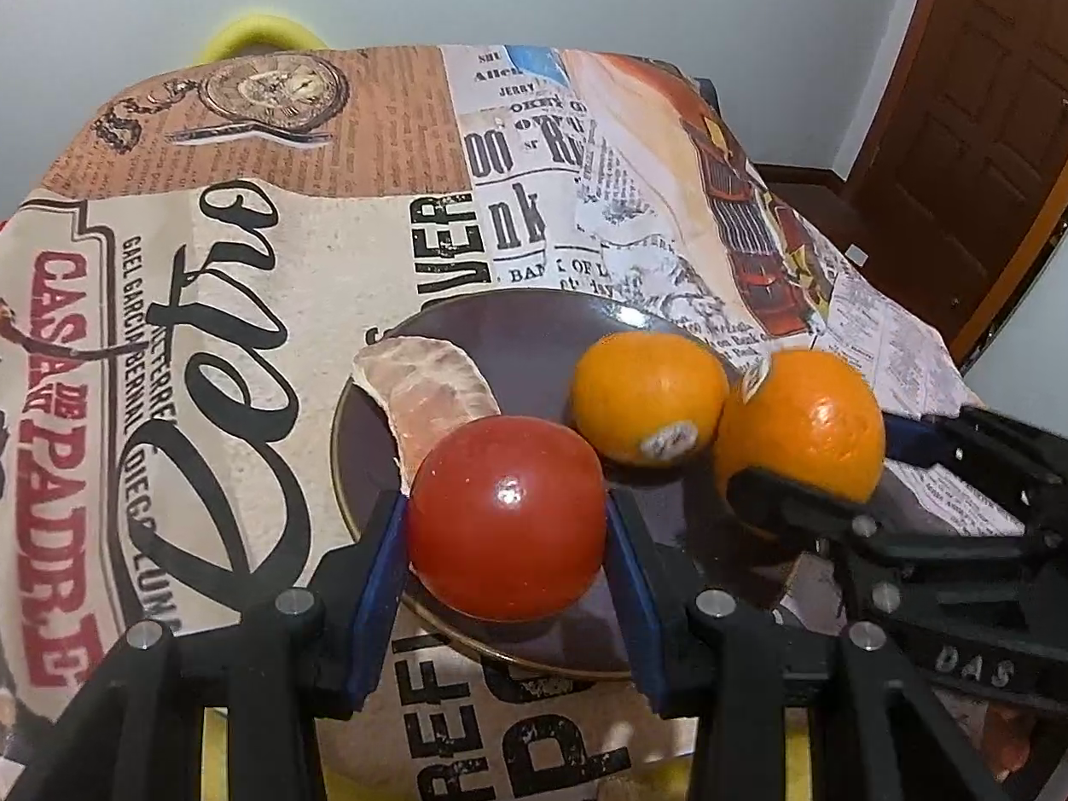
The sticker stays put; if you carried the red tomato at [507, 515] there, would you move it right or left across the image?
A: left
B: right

B: right

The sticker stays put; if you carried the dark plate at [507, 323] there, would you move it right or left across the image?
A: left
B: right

B: right

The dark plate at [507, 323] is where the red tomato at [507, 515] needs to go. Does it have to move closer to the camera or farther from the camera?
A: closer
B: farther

B: farther

